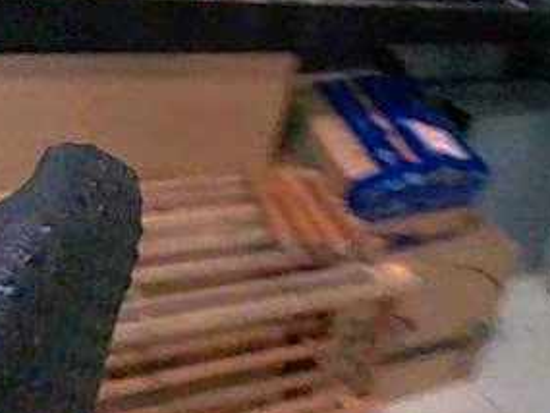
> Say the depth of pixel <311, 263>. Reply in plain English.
I'd estimate 33.2 inches.
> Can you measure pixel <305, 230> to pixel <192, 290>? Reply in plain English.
About 5.6 inches apart.
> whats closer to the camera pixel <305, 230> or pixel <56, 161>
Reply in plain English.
Pixel <56, 161>.
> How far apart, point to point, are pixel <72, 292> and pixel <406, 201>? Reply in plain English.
Looks like 39.0 inches.
